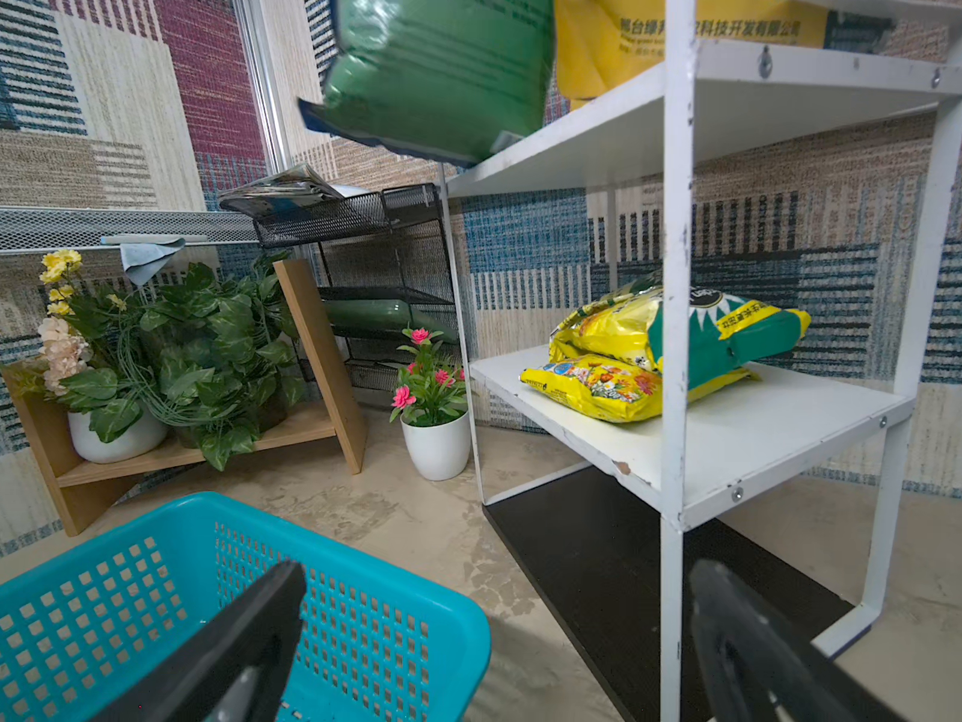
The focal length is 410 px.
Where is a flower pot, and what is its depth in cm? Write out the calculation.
Position in the image: (438, 444)
Opposite edges: (409, 451), (470, 444)
Size in pixels = √((470 - 409)² + (451 - 444)²) = 61 px
Real size ≈ 8.5 cm
Depth = focal length × real size / size in pixels = 410 × 8.5 / 61 = 57.1 cm
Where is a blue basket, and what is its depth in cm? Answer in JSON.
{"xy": [41, 650], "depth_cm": 29.0}
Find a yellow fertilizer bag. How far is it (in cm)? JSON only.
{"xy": [609, 33], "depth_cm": 18.7}
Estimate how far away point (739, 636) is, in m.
0.077
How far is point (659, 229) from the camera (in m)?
0.548
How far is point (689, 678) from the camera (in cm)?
28.3
